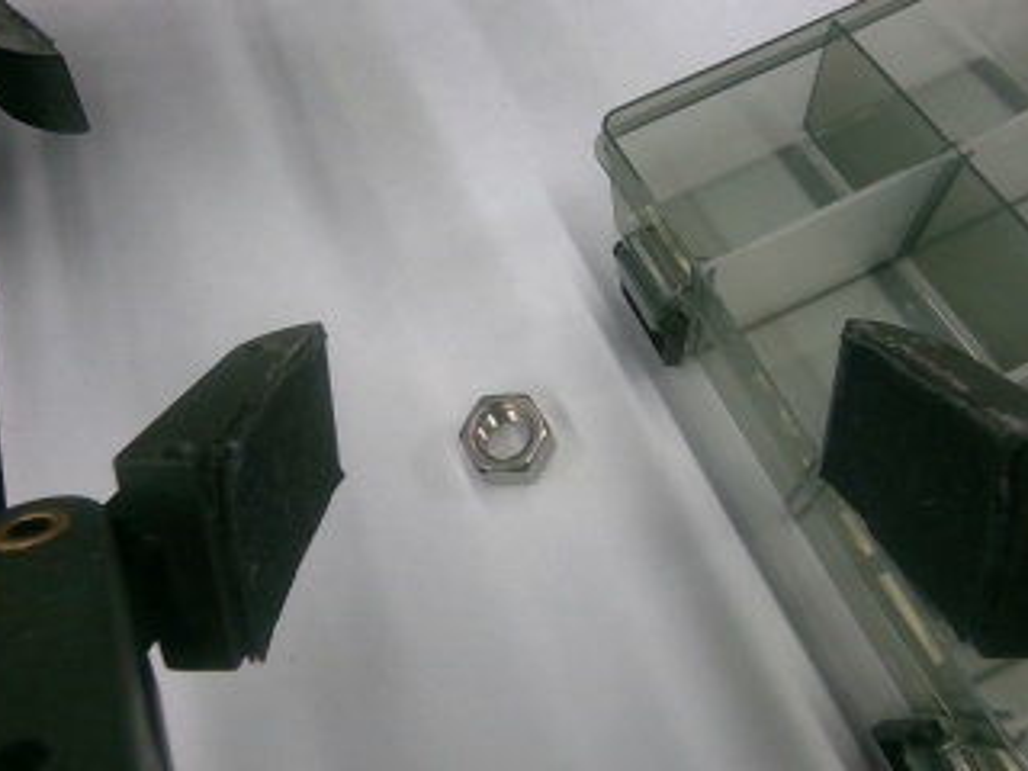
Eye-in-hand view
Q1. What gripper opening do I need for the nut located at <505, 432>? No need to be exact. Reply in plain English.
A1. The real-world width of the nut located at <505, 432> is close to 22 mm.

